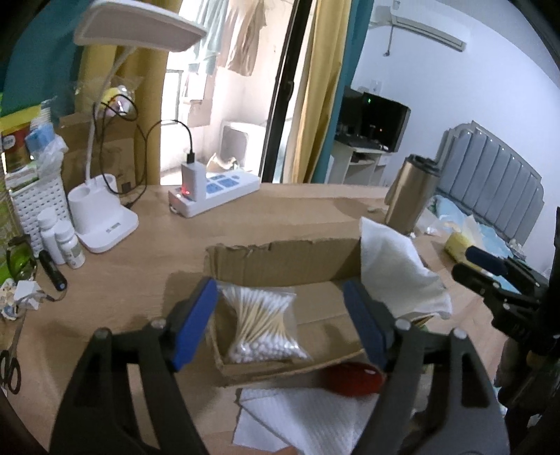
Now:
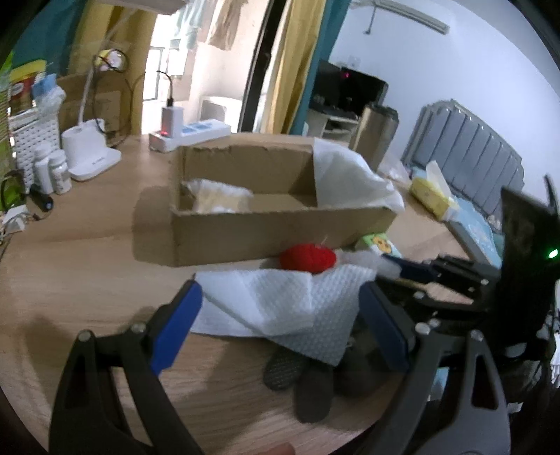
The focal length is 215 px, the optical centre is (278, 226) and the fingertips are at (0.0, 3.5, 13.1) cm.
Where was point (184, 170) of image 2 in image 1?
[217, 269]
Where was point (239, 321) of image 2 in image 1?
[283, 441]
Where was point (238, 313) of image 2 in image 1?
[282, 434]
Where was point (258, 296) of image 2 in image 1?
[304, 425]
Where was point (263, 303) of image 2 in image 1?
[309, 431]
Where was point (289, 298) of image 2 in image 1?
[334, 431]
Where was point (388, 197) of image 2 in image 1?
[438, 299]
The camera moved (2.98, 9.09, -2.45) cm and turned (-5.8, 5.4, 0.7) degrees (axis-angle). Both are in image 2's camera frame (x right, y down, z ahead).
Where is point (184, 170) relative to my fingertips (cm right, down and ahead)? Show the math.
In image 1: (217, 269)
Lens distortion: too large to triangulate
Depth by eye ≈ 23.0 cm
Right of the camera ≈ -11.1 cm
Down from the camera ≈ -6.6 cm
Offset = (right, down, depth) - fingertips = (-11.1, -6.6, 23.0) - (0.0, 3.5, 13.1) = (-11.1, -10.1, 9.9) cm
If I closed now, would that point be between the fingertips? no
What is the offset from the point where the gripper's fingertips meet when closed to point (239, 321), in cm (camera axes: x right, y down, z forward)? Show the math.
In image 1: (283, 441)
Lens distortion: too large to triangulate
Depth by eye ≈ 14.5 cm
Right of the camera ≈ -2.9 cm
Down from the camera ≈ 7.0 cm
Offset = (right, down, depth) - fingertips = (-2.9, 7.0, 14.5) - (0.0, 3.5, 13.1) = (-2.9, 3.5, 1.4) cm
If I closed now, would that point be between the fingertips? no
